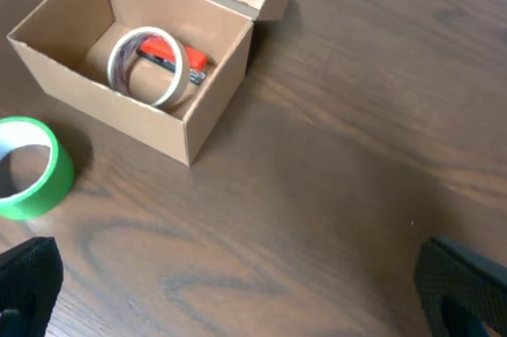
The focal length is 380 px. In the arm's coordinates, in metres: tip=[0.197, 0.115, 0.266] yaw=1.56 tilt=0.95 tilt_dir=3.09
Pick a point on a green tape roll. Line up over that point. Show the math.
Green tape roll: pixel (14, 133)
Going straight down, the gripper lands at: (217, 318)
Offset right in the picture ≈ -0.208 m
Offset up in the picture ≈ 0.161 m
Picture right, in the arm's axes = (cos(yaw), sin(yaw)) = (cos(1.56), sin(1.56)) = (0.011, 1.000)
Picture up, in the arm's axes = (-sin(yaw), cos(yaw)) = (-1.000, 0.011)
Move = offset right * picture right + offset up * picture up = -0.208 * (0.011, 1.000) + 0.161 * (-1.000, 0.011) = (-0.163, -0.206) m
Target = tip + move = (0.197, 0.115) + (-0.163, -0.206) = (0.034, -0.091) m
Distance to move = sqrt((-0.163)^2 + (-0.206)^2) = 0.263 m
Lined up to begin with (within 0.02 m)? 0.263 >= 0.02, so no
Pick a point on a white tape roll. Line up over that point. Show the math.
White tape roll: pixel (178, 83)
Going straight down, the gripper lands at: (217, 318)
Offset right in the picture ≈ -0.047 m
Offset up in the picture ≈ 0.216 m
Picture right, in the arm's axes = (cos(yaw), sin(yaw)) = (cos(1.56), sin(1.56)) = (0.011, 1.000)
Picture up, in the arm's axes = (-sin(yaw), cos(yaw)) = (-1.000, 0.011)
Move = offset right * picture right + offset up * picture up = -0.047 * (0.011, 1.000) + 0.216 * (-1.000, 0.011) = (-0.217, -0.045) m
Target = tip + move = (0.197, 0.115) + (-0.217, -0.045) = (-0.020, 0.070) m
Distance to move = sqrt((-0.217)^2 + (-0.045)^2) = 0.222 m
Lined up to begin with (within 0.02 m)? 0.222 >= 0.02, so no
